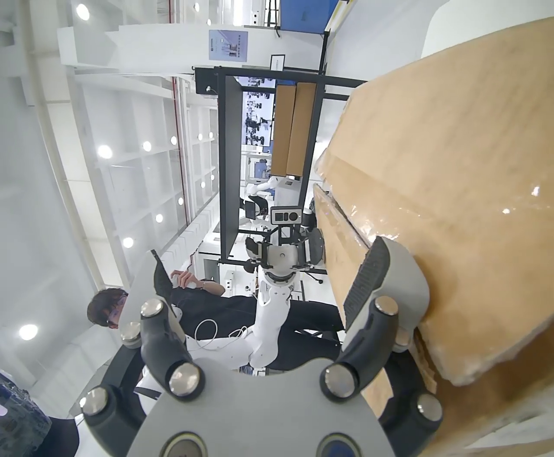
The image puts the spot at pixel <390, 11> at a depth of 4.5 ft.
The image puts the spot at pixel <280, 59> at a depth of 8.6 ft.
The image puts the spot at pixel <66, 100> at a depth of 9.2 ft.
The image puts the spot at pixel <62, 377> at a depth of 9.2 ft.
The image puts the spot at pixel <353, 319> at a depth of 0.3 ft.
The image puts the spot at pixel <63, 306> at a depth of 10.0 ft.
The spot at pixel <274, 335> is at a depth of 1.9 ft.
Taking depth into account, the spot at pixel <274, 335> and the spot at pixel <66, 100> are 14.2 ft apart.
